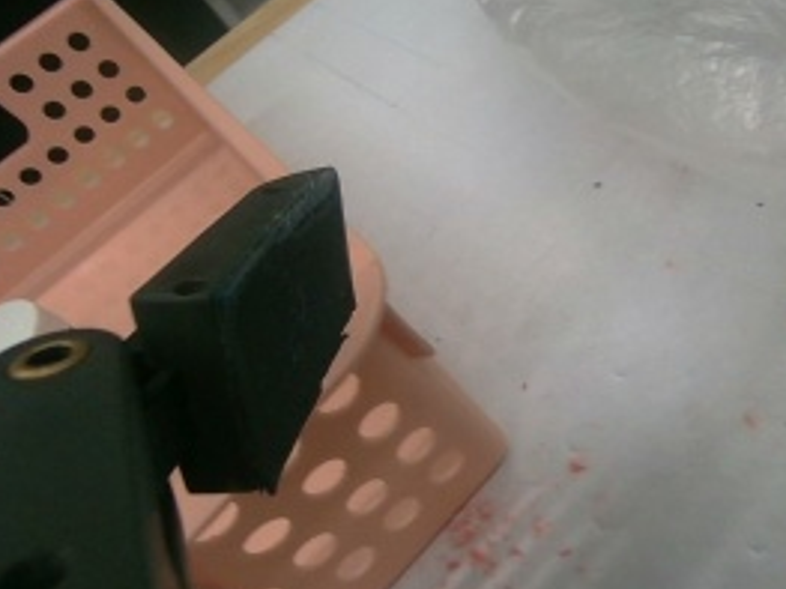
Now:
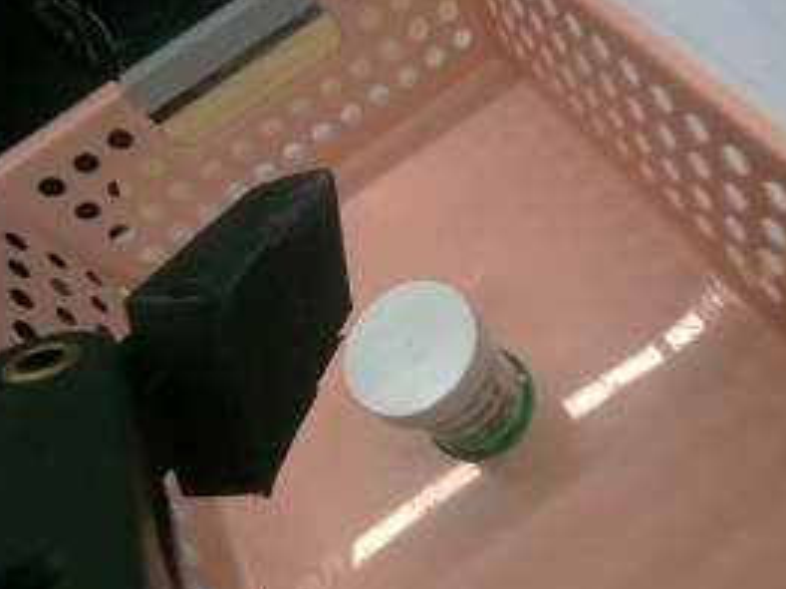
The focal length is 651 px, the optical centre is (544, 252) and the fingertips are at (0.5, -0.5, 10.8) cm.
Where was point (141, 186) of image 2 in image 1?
out of view
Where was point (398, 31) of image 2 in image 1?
[88, 118]
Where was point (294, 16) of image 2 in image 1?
out of view
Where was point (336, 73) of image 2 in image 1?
[32, 161]
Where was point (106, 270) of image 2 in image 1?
out of view
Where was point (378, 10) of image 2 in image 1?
[59, 101]
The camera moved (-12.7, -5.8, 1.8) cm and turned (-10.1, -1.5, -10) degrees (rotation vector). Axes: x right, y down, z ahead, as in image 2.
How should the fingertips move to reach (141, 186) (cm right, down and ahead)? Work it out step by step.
Match in image 1: out of view, so can't triangulate
Depth by eye ≈ 25.6 cm
Right of the camera ≈ -16.0 cm
Down from the camera ≈ -2.6 cm
Offset = (right, down, depth) - fingertips = (-16.0, -2.6, 25.6) - (0.5, -0.5, 10.8) = (-16.5, -2.1, 14.8) cm
Between the fingers? no
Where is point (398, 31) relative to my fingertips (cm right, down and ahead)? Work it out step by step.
Match in image 1: (88, 118)
Lens distortion: small
Corrected for the turn = (88, 118) rotated by (10.1, 1.5, 10) degrees = (126, -85)
Shift in x = 126 - 398 = -272 px
Pixels from centre = 126 - 544 = -418 px
Depth = (focal length * move right - pixels from centre * move ahead) / shift = (651 * (-12.7) - (-418) * 1.8) / (-272) = (-8267.7 - (-752.4)) / (-272) = -7515.3 / (-272) = 27.6 cm
Right of the camera = (x - centre x) * depth / focal length = (398 - 544) * 27.6 / 651 = -6.2 cm
Down from the camera = (y - centre y) * depth / focal length = (31 - 252) * 27.6 / 651 = -9.4 cm
Offset = (right, down, depth) - fingertips = (-6.2, -9.4, 27.6) - (0.5, -0.5, 10.8) = (-6.7, -8.9, 16.8) cm
Between the fingers? no
